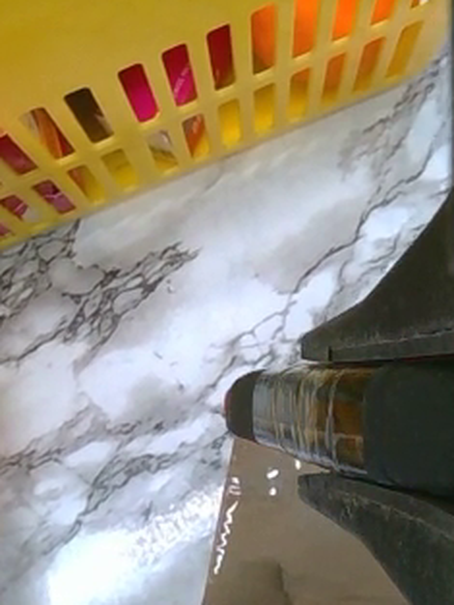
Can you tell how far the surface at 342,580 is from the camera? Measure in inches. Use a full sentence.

In camera coordinates, the surface at 342,580 has a depth of 9.4 in.

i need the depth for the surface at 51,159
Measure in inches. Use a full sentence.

The estimated depth of the surface at 51,159 from the camera is 10.8 in.

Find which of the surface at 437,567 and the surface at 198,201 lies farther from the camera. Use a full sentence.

Comparing the surface at 198,201 and the surface at 437,567, the more distant object is the surface at 198,201.

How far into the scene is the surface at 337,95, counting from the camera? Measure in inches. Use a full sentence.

Measured from the camera, the surface at 337,95 is 12.7 in away.

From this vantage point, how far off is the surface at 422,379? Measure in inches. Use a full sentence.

Seen from the camera, the surface at 422,379 lies at a depth of 4.0 in.

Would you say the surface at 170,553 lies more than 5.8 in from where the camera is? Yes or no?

Yes

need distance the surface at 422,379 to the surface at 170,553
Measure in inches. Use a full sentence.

Measured point to point, the surface at 422,379 and the surface at 170,553 are 9.1 in apart.

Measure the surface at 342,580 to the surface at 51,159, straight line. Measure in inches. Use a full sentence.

Taking depth into account, the surface at 342,580 and the surface at 51,159 are 6.9 in apart.

